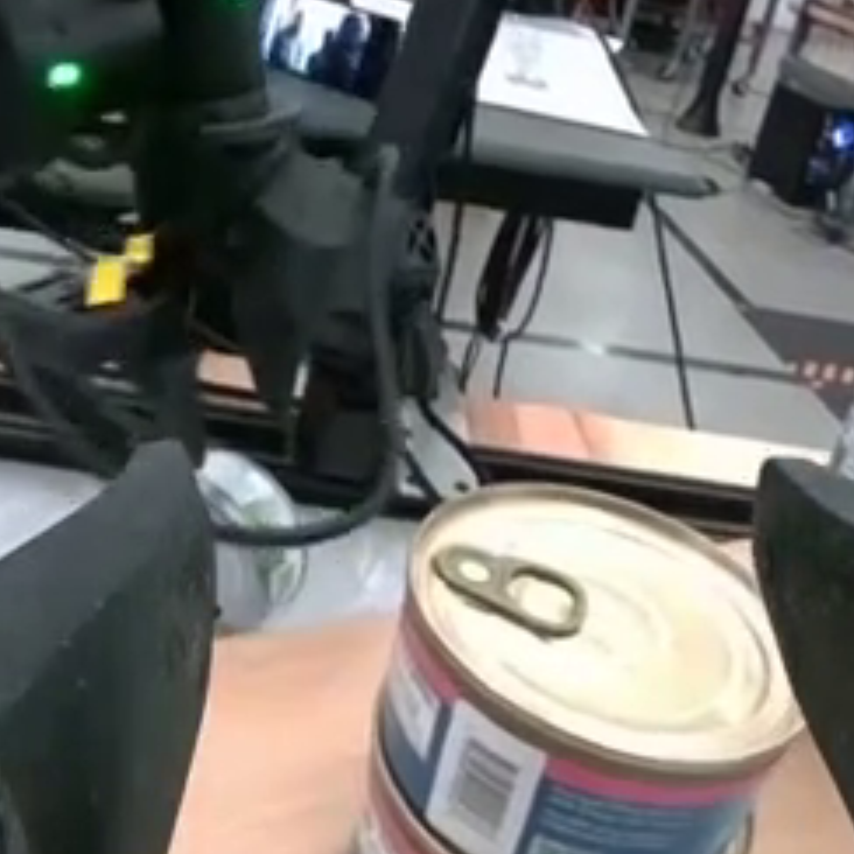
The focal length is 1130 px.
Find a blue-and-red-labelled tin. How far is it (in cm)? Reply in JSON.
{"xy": [593, 722], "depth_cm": 20.4}
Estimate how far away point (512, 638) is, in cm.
22.1
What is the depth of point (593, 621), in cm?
23.0
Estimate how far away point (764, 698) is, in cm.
21.8
